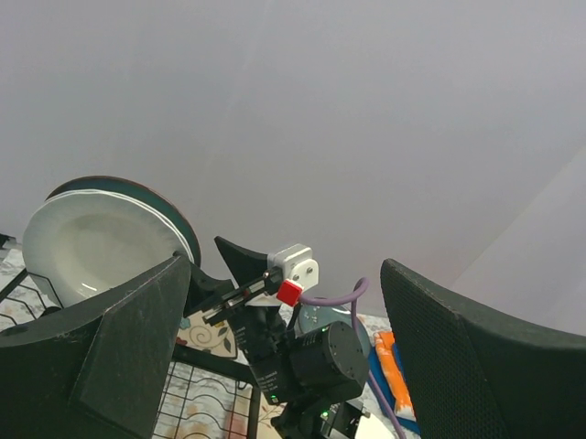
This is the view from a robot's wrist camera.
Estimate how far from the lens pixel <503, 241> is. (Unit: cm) Somewhere near 99.3 cm.
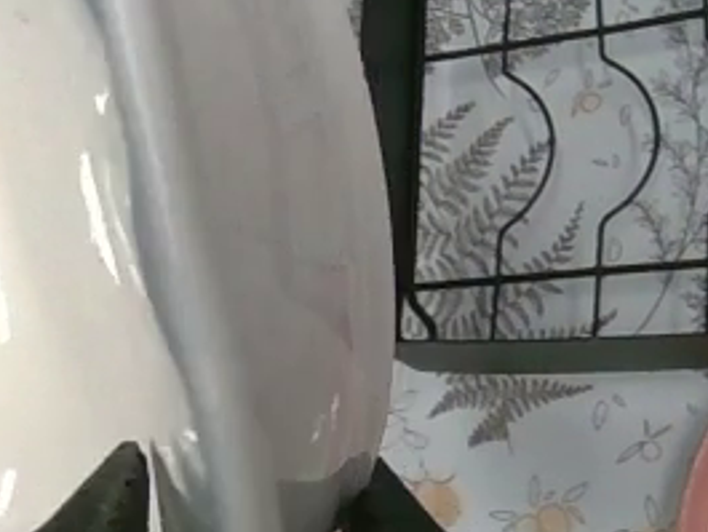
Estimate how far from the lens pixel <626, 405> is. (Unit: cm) Somewhere near 37.3 cm.
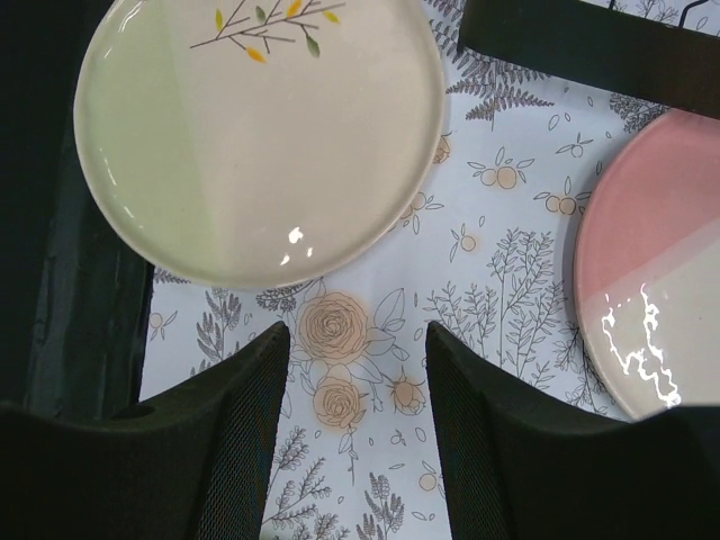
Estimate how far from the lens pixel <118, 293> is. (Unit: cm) Somewhere near 25.8 cm.
